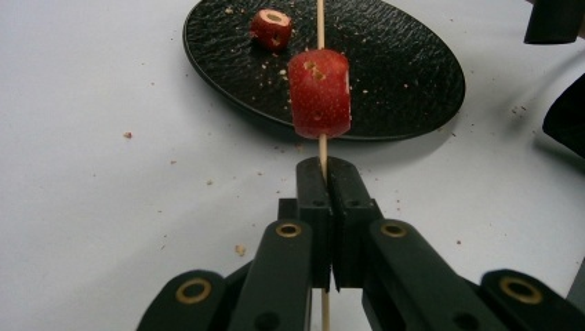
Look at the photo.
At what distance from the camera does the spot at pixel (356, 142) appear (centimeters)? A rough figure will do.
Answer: 19 centimeters.
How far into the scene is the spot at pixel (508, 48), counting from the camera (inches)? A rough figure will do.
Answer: 13 inches.
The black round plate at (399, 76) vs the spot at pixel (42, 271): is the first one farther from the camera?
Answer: Yep.
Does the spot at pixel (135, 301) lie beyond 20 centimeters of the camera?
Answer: Nope.
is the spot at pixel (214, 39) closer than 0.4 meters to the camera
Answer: Yep.
